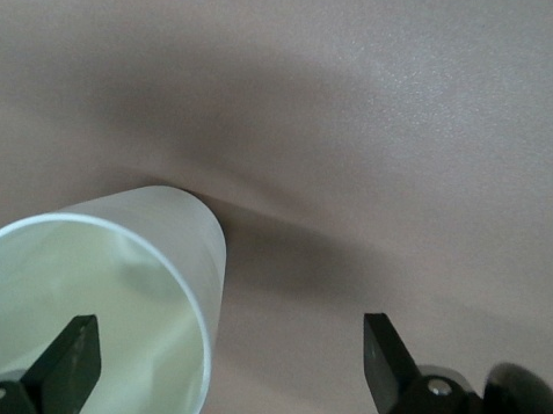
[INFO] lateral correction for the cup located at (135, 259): Left.
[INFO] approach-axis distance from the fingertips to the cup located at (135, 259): 4 cm.
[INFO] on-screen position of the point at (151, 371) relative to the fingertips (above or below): Below.
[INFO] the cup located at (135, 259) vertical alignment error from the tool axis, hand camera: Up 1 cm.
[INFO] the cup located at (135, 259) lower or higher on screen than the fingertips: Higher.
